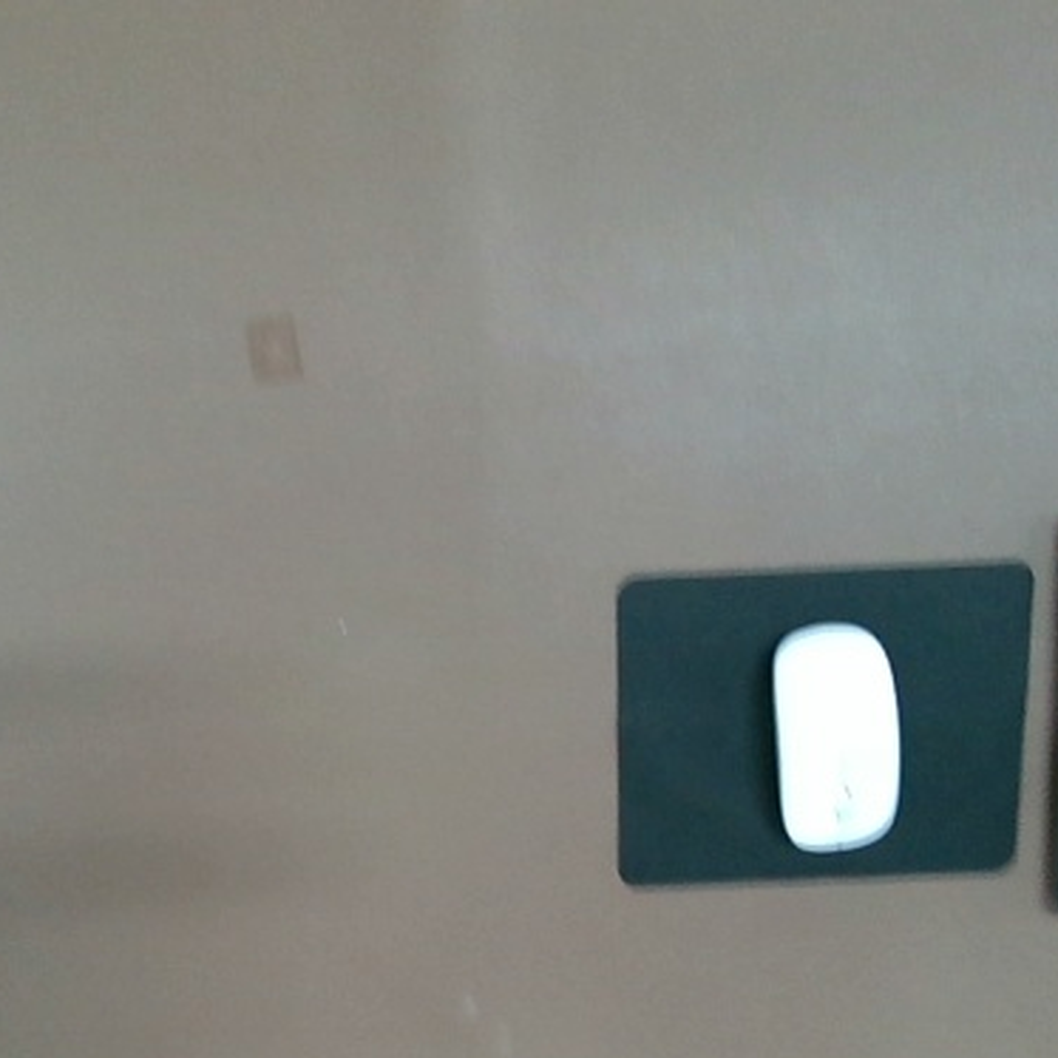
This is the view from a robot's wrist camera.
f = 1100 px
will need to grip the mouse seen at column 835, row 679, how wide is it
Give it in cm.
About 6.0 cm, judging by the image.
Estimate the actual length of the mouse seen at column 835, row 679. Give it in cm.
11.7 cm end to end.
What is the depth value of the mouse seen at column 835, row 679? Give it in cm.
It's about 54.2 cm away.
